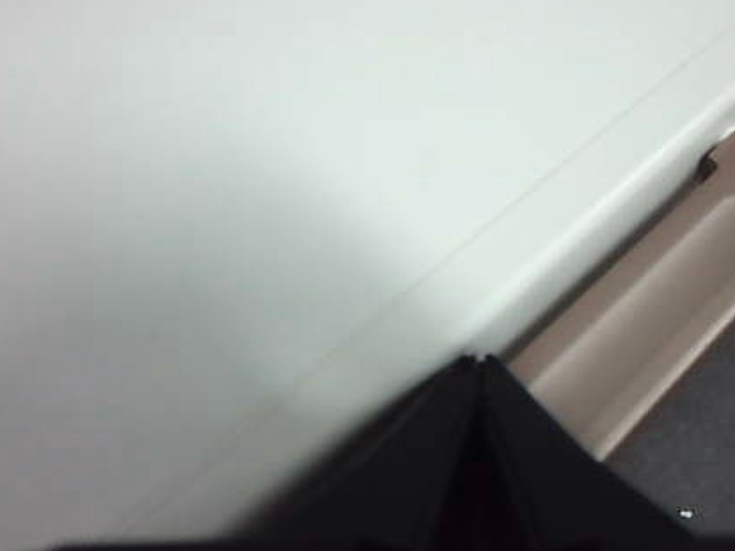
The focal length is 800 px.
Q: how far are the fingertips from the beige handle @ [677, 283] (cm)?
4.9
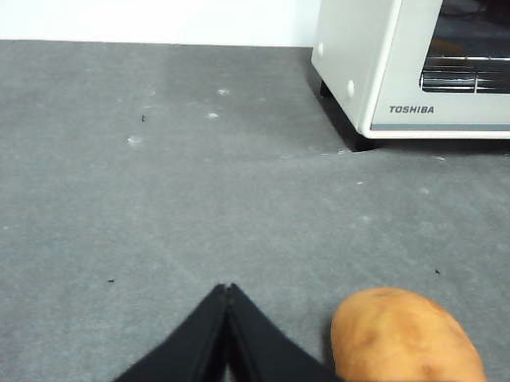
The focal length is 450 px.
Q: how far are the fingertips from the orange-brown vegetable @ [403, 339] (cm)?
10.1
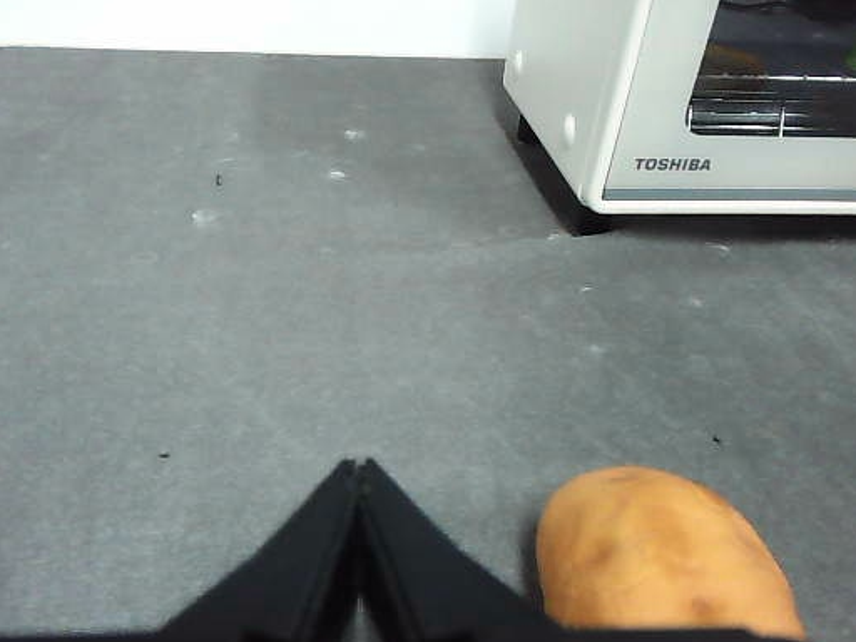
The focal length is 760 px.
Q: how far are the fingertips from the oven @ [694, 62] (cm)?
33.6
